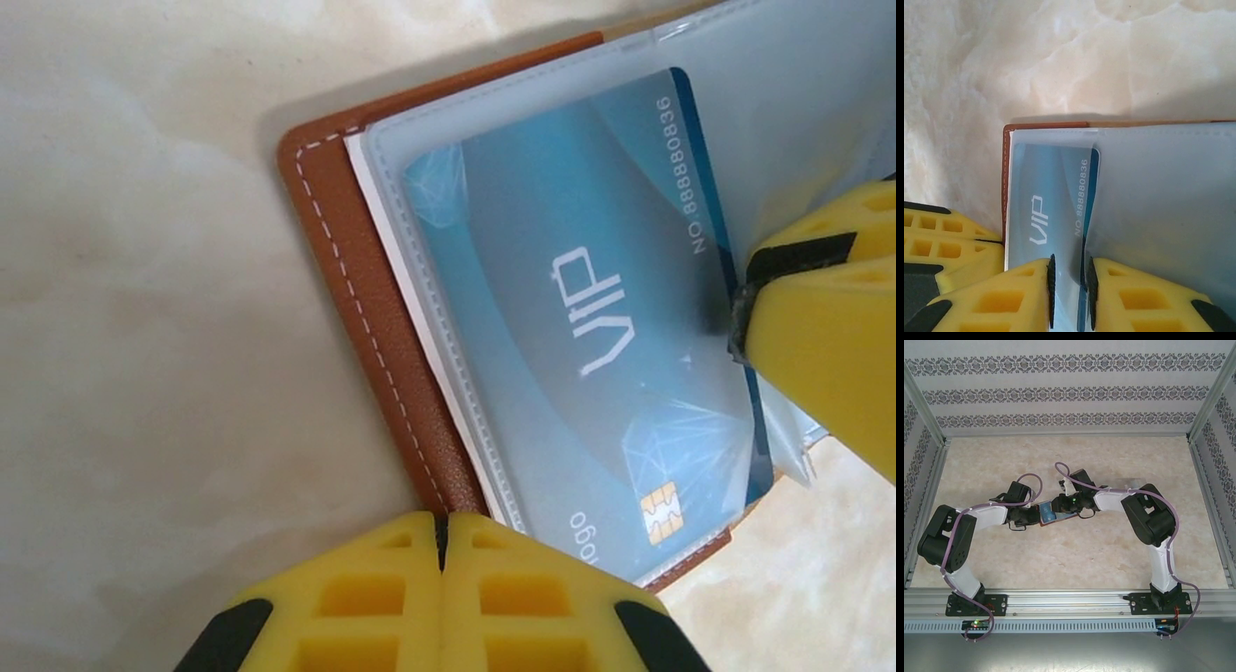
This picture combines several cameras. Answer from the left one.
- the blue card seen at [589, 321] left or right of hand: right
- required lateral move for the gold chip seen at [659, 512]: right
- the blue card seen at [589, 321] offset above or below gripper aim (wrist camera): up: 3.5 centimetres
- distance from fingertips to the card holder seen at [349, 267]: 4.9 centimetres
